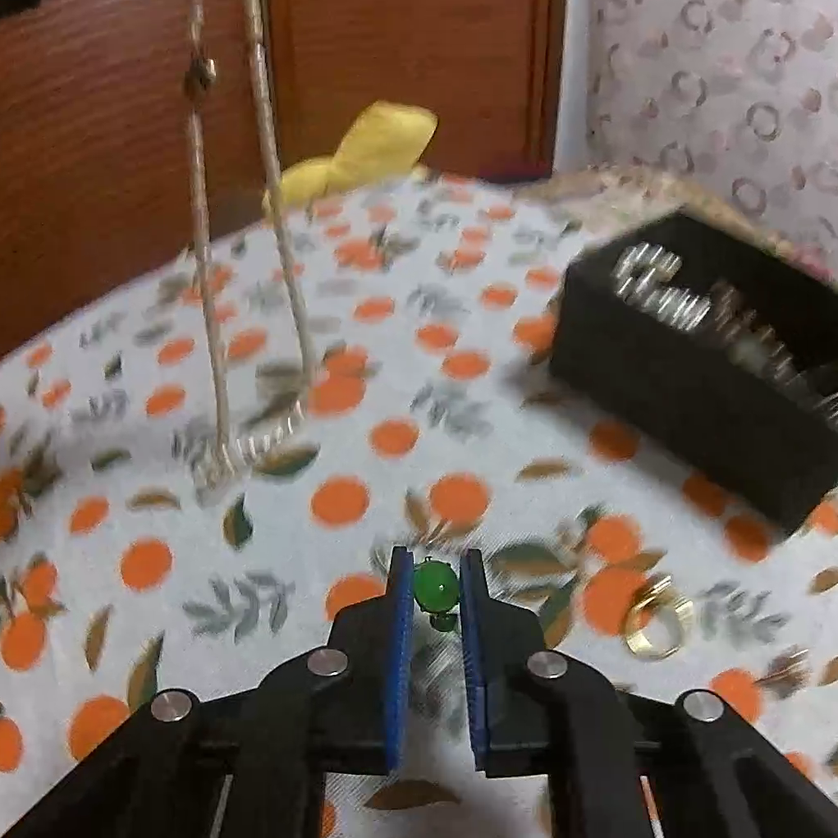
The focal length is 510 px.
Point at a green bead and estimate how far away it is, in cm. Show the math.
Pixel: (432, 582)
Endpoints: (435, 560), (435, 613)
Span in the image = 613 - 560 = 53 px
True span ≈ 1.2 cm
Distance from the camera = focal length × true span / span in the image = 510 × 1.2 / 53 = 11.5 cm
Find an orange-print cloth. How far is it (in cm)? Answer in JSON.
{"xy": [71, 578], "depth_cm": 15.0}
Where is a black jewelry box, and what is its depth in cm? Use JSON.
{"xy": [769, 448], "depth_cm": 15.1}
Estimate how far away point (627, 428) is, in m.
0.20
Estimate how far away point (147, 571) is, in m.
0.15
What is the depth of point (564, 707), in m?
0.07
